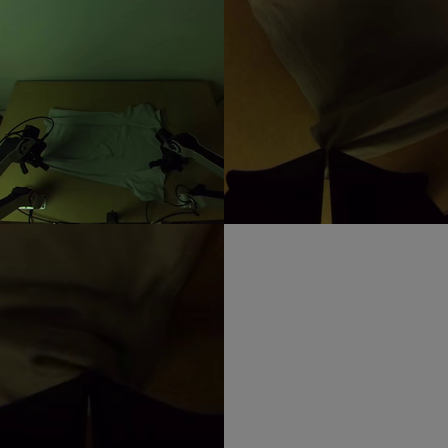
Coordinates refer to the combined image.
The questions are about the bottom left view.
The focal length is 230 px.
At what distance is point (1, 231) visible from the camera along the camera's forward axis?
105 mm

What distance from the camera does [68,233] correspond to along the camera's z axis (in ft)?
0.35

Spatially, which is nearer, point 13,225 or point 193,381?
point 13,225

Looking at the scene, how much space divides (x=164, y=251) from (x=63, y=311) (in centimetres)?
5.6

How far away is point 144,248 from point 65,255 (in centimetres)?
3.9

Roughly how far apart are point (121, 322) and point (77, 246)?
0.04 m

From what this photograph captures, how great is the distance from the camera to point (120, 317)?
0.11 m

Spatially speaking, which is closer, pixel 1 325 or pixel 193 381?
pixel 1 325

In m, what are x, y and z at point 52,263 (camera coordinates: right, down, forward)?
(-0.028, -0.034, 0.103)

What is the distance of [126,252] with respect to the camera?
0.11 meters

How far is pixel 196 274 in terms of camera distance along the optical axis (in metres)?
0.12

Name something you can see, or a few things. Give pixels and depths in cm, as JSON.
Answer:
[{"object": "shirt", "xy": [3, 334], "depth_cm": 11.4}]

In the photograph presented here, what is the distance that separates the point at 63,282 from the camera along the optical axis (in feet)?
0.34

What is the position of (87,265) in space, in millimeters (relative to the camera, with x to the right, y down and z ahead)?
(-12, -34, 110)

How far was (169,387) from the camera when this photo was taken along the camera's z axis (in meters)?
0.15

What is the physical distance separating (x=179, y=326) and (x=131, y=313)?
38 millimetres

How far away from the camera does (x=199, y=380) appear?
0.490 feet
